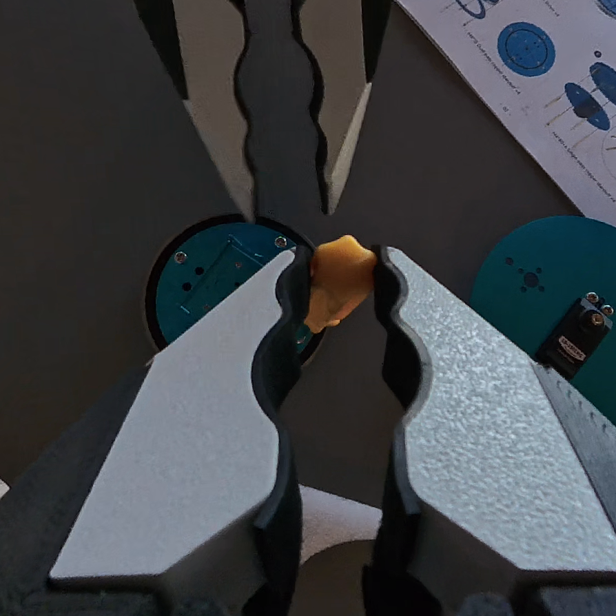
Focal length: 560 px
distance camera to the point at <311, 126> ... 33 cm
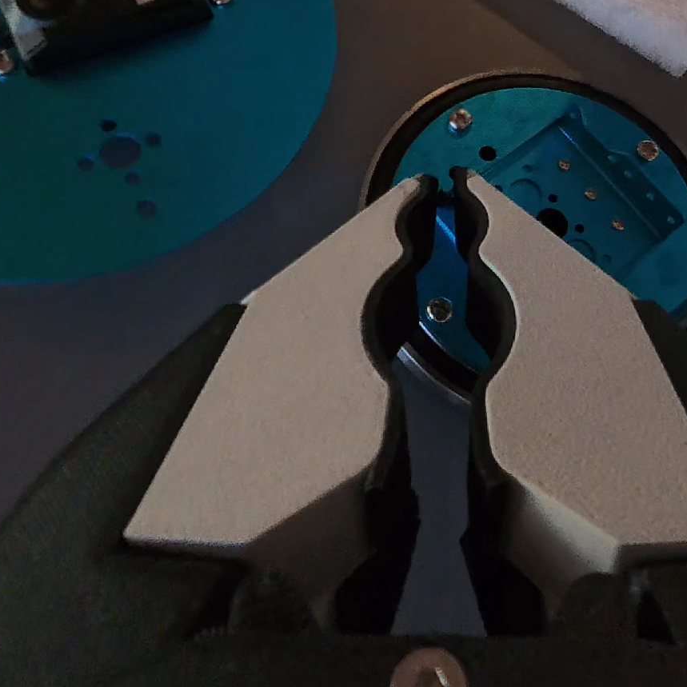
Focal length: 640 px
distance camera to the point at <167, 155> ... 14 cm
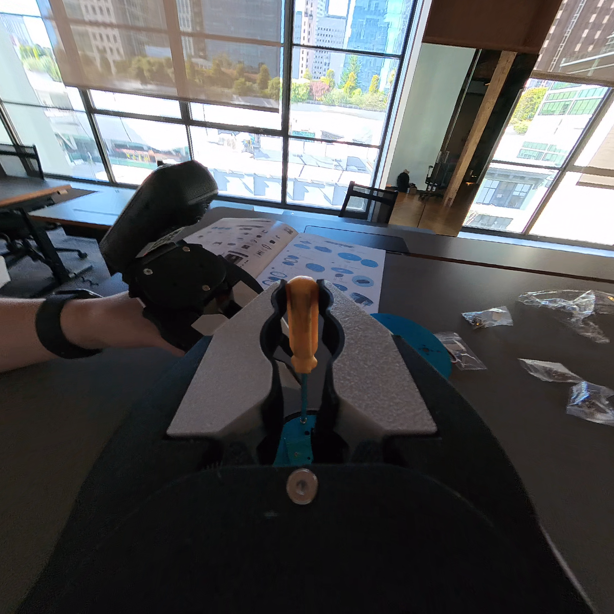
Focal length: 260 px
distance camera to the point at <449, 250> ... 63 cm
